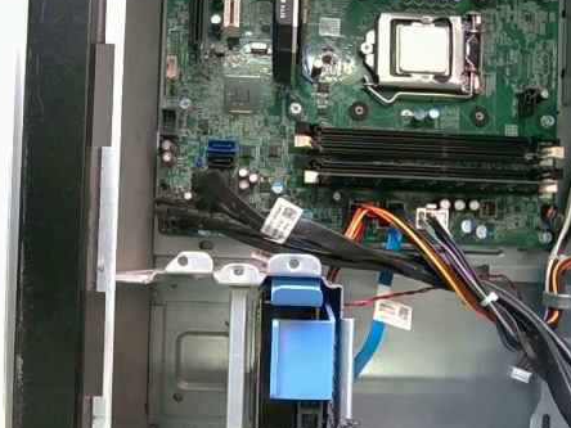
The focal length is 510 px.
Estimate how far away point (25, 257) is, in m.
0.146
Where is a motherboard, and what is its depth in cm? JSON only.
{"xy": [344, 75], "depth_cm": 30.9}
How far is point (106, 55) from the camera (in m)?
0.154
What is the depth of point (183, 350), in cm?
31.7
